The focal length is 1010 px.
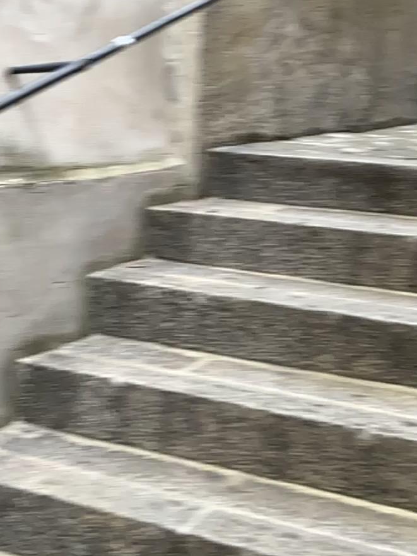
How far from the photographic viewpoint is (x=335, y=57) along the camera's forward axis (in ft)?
14.0

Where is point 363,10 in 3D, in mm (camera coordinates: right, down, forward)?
(711, -1222, 4516)

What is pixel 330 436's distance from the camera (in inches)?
84.5

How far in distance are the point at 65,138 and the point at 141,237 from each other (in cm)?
39

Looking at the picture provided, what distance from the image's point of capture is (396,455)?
2093 mm

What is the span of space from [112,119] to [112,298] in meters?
0.58

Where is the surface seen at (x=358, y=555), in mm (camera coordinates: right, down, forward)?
(281, 514, 1922)

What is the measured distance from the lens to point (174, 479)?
2.23m

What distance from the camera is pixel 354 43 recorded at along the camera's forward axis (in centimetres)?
445

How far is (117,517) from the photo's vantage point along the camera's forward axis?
207 centimetres

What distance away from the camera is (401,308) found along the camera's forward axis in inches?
97.2

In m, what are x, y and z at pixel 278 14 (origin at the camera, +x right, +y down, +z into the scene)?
(0.26, -0.99, 3.73)

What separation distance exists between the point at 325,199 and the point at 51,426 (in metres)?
1.05

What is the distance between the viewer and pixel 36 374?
8.15 ft

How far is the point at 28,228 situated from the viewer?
2.59 meters
